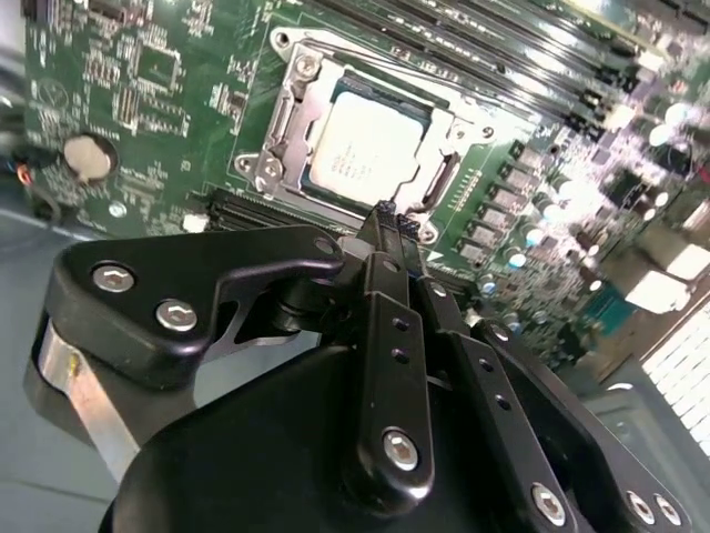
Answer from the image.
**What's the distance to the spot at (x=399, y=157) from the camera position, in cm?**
approximately 19.1 cm

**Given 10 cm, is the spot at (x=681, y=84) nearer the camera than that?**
no

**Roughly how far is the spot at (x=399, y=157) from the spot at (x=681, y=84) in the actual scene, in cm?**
approximately 12.0 cm

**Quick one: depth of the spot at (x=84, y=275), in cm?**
approximately 6.9 cm

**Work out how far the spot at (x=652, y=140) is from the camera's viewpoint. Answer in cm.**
approximately 18.4 cm

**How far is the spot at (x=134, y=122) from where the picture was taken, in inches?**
approximately 7.6 in

